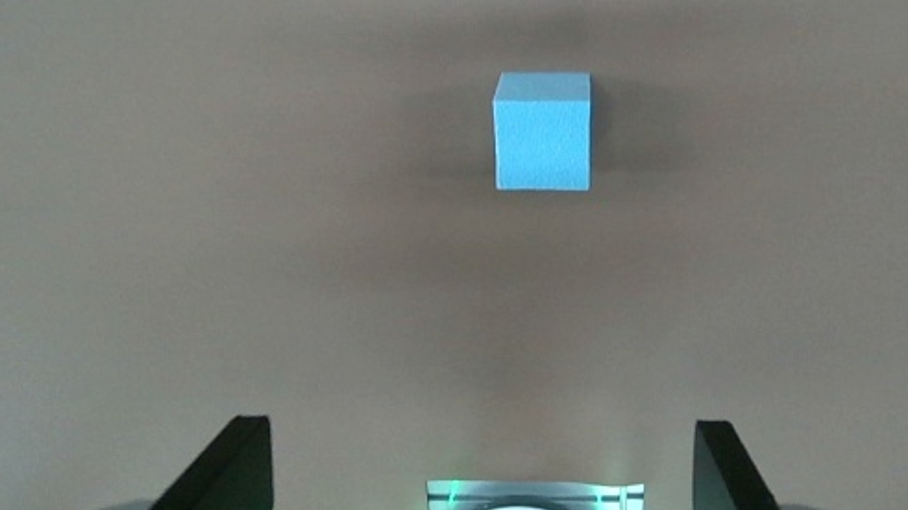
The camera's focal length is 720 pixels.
Jaw opening for the blue block @ column 539, row 108?
(1) 2.7 cm (2) 5.9 cm
2
What's the range from the camera to the blue block @ column 539, row 108?
(1) 26.3 cm (2) 72.9 cm (3) 43.8 cm
3
